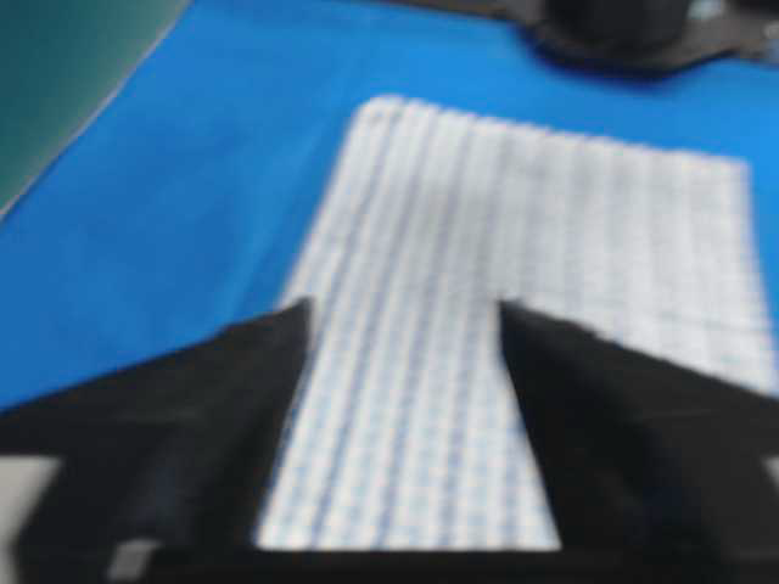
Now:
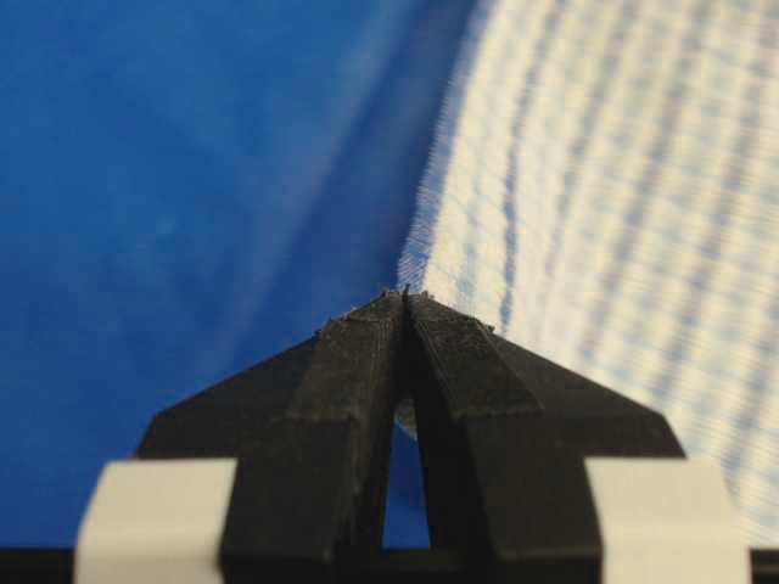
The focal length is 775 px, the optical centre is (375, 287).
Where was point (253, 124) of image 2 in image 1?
[163, 323]
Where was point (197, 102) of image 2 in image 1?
[126, 313]
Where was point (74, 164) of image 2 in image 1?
[43, 355]
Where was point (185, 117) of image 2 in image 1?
[118, 322]
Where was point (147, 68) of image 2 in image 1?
[93, 296]
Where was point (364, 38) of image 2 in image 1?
[235, 269]
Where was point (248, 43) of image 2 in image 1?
[160, 277]
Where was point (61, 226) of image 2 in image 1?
[34, 392]
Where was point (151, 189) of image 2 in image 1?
[95, 365]
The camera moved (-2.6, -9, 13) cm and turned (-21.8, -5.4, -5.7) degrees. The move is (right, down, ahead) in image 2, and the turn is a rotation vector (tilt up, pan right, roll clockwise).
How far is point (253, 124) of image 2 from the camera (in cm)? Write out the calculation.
Match in image 1: (163, 323)
Lens distortion: small
Corrected for the turn = (163, 323) rotated by (21.8, 5.4, 5.7) degrees = (243, 2)
Disparity in y = 2 − 124 = -122 px
Pixels from centre = 2 − 287 = -285 px
Depth = (focal length × move down − pixels from centre × move ahead) / disparity = (775 × (-9) − (-285) × 13) / (-122) = (-6975 − (-3705)) / (-122) = -3270 / (-122) = 26.8 cm
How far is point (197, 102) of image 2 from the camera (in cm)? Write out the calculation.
Match in image 1: (126, 313)
Lens distortion: small
Corrected for the turn = (126, 313) rotated by (21.8, 5.4, 5.7) degrees = (205, -13)
Disparity in y = -13 − 102 = -115 px
Pixels from centre = -13 − 287 = -300 px
Depth = (focal length × move down − pixels from centre × move ahead) / disparity = (775 × (-9) − (-300) × 13) / (-115) = (-6975 − (-3900)) / (-115) = -3075 / (-115) = 26.7 cm
